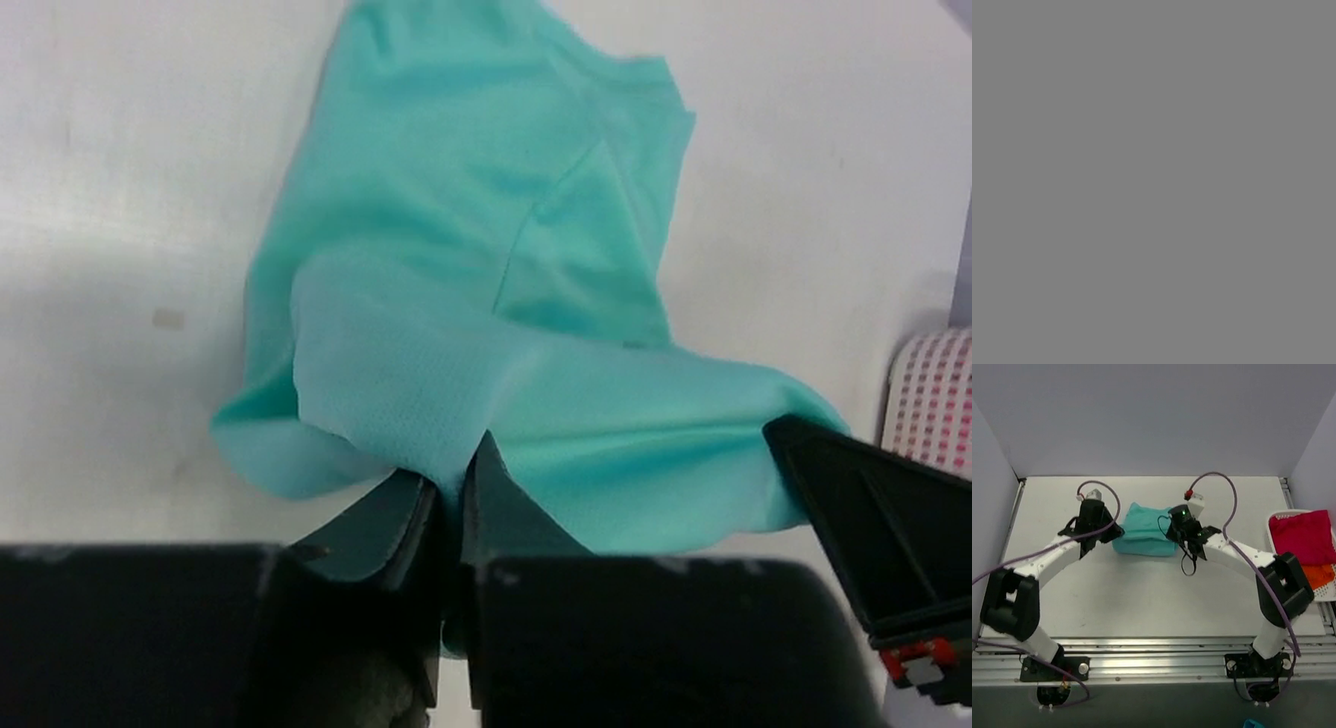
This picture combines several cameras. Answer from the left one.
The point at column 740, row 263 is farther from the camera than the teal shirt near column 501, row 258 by 5 inches.
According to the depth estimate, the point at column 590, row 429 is 7 inches from the camera.
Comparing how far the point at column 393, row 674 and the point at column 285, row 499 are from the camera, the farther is the point at column 285, row 499.
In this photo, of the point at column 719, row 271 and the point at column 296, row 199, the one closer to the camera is the point at column 296, row 199.
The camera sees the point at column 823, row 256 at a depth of 18 inches.
